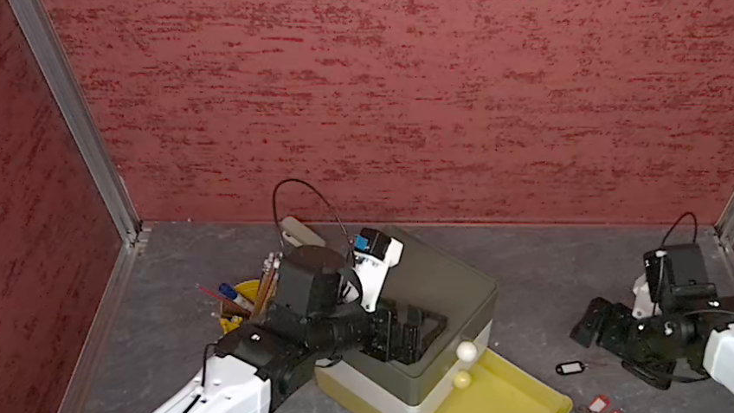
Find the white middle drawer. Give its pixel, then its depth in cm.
(366, 384), 85.1 cm
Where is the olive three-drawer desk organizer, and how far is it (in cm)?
(397, 397), 82.9 cm
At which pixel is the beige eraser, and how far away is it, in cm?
(292, 230), 118.4 cm
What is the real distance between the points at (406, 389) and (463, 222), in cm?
54.4
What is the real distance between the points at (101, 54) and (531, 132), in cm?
71.7
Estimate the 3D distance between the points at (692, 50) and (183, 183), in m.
0.915
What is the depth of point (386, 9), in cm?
92.4
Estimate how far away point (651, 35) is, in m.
0.962
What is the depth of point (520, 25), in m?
0.945
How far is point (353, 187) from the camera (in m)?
1.194
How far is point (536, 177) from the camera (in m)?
1.192
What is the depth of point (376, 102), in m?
1.057
